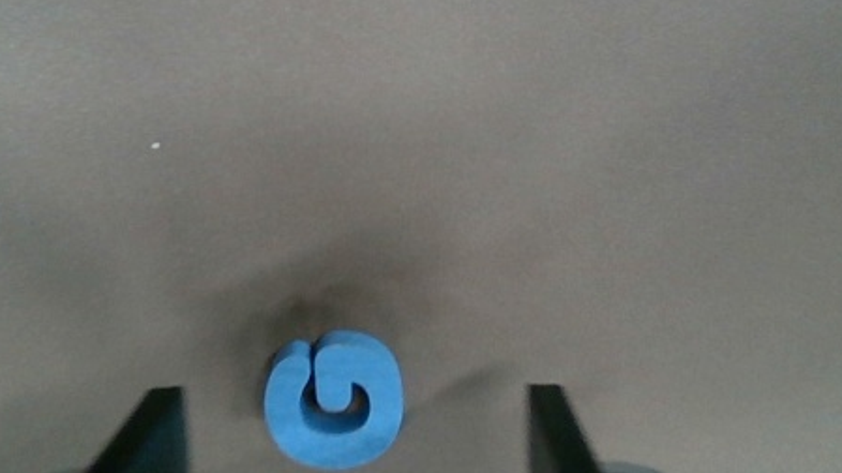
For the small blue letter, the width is 3.1 cm.
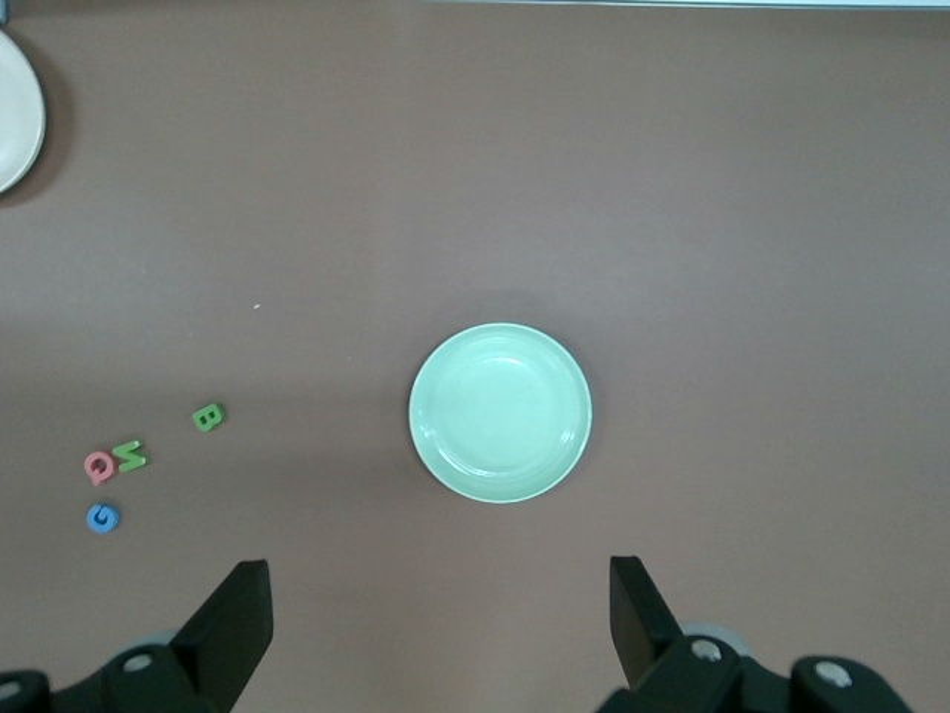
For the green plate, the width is 20.0 cm.
